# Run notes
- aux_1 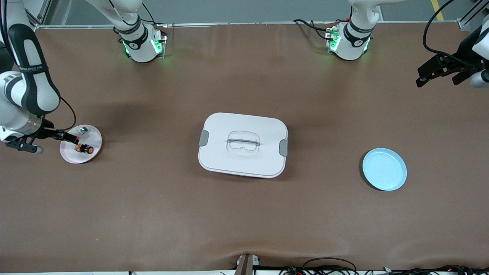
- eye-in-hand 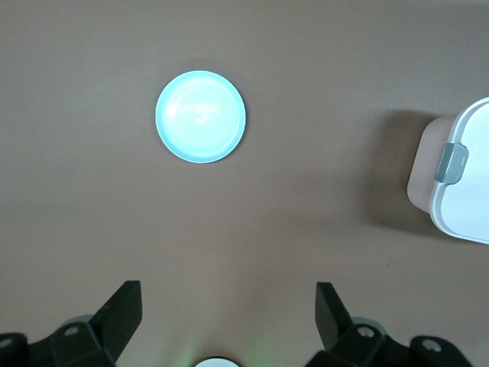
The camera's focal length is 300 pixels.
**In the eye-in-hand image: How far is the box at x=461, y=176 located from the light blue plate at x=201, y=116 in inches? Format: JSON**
{"value_in": 18.9}

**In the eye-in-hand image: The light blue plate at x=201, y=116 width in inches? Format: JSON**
{"value_in": 7.3}

